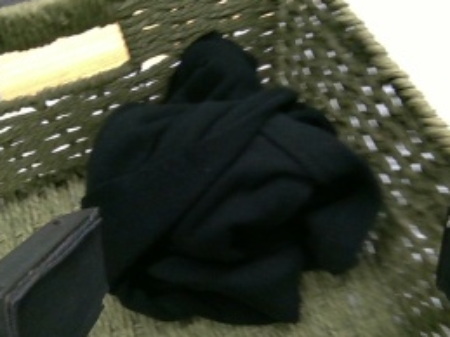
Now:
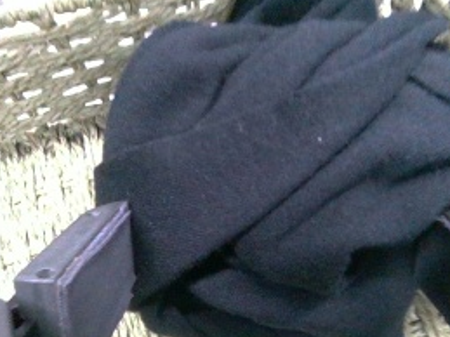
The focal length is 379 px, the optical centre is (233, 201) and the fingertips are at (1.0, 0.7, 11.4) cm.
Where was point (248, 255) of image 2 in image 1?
[178, 242]
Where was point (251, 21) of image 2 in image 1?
[178, 97]
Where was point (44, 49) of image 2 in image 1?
[39, 123]
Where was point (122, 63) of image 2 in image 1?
[94, 127]
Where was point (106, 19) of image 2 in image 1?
[82, 100]
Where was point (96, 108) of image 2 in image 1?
[76, 160]
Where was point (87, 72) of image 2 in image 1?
[69, 135]
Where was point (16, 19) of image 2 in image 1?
[21, 106]
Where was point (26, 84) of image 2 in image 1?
[25, 147]
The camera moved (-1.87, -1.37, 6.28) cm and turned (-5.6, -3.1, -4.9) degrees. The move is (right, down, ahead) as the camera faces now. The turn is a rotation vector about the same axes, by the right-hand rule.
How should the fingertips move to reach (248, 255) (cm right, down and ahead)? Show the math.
Same point in image 1: (178, 242)
Lens distortion: small
With the camera's turn undone = (178, 242) rotated by (5.6, 3.1, 4.9) degrees = (197, 201)
Parallax in y = 201 - 255 = -54 px
Pixels from centre = 201 - 201 = 0 px
Depth = (focal length * move down - pixels from centre * move ahead) / parallax = (379 * (-1.37) - 0 * 6.28) / (-54) = (-519.23 - 0) / (-54) = -519.23 / (-54) = 9.6 cm
Right of the camera = (x - centre x) * depth / focal length = (248 - 233) * 9.6 / 379 = 0.4 cm
Down from the camera = (y - centre y) * depth / focal length = (255 - 201) * 9.6 / 379 = 1.4 cm
Offset = (right, down, depth) - fingertips = (0.4, 1.4, 9.6) - (1.0, 0.7, 11.4) = (-0.6, 0.7, -1.8) cm
Between the fingers? yes
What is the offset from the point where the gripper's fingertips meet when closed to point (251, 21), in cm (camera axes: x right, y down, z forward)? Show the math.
Same point in image 1: (178, 97)
Lens distortion: small
With the camera's turn undone = (178, 97) rotated by (5.6, 3.1, 4.9) degrees = (208, 53)
Parallax in x = 208 - 251 = -43 px
Pixels from centre = 208 - 233 = -25 px
Depth = (focal length * move right - pixels from centre * move ahead) / parallax = (379 * (-1.87) - (-25) * 6.28) / (-43) = (-708.73 - (-157)) / (-43) = -551.73 / (-43) = 12.8 cm
Right of the camera = (x - centre x) * depth / focal length = (251 - 233) * 12.8 / 379 = 0.6 cm
Down from the camera = (y - centre y) * depth / focal length = (21 - 201) * 12.8 / 379 = -6.1 cm
Offset = (right, down, depth) - fingertips = (0.6, -6.1, 12.8) - (1.0, 0.7, 11.4) = (-0.4, -6.8, 1.4) cm
Between the fingers? no
